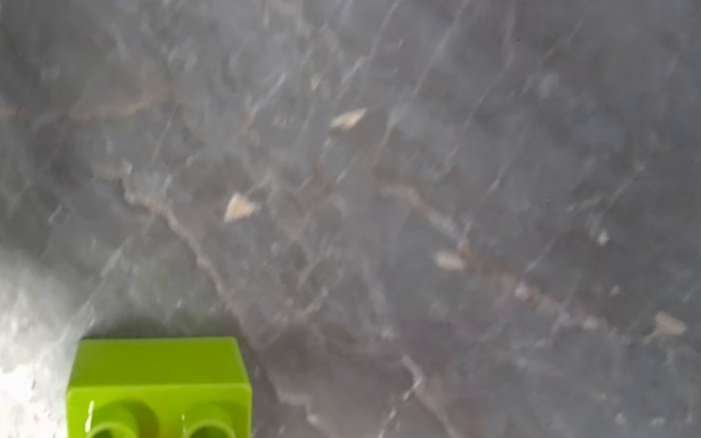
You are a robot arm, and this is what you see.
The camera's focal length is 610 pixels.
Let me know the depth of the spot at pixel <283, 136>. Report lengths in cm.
11.4 cm

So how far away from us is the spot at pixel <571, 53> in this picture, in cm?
12.7 cm

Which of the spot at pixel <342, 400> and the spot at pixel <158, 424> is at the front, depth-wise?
the spot at pixel <158, 424>

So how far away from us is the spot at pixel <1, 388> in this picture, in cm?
10.5 cm

